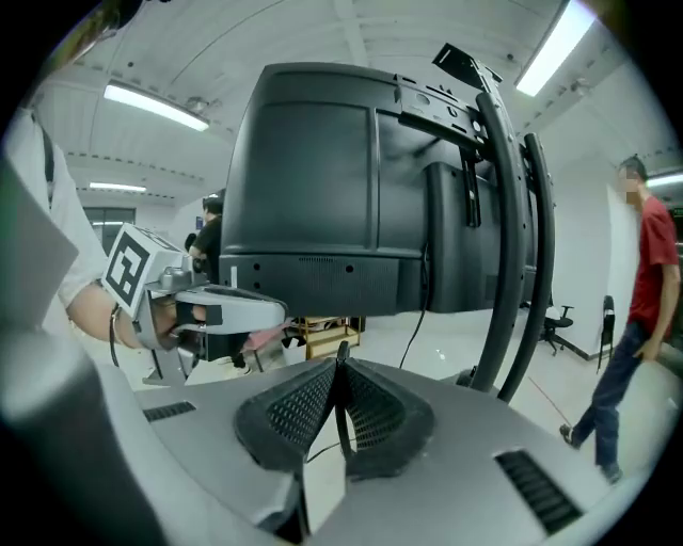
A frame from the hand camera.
What's the distance to the point at (395, 273) from the camera position, in inches? Format: JSON
=> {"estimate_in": 10.5}
camera to the point at (204, 342) distance pls
[inches] Format: JSON
=> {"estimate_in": 5.5}
the camera and the point at (345, 323) less than 100 in apart? Format: JSON
=> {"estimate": true}
The point at (295, 303) is how far from the camera, in inches? Format: JSON
=> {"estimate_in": 10.0}
When you look at this picture and think about how far things are from the camera, which would you say is nearer, the point at (253, 262) or the point at (419, 254)? Format: JSON
=> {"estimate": "point at (253, 262)"}
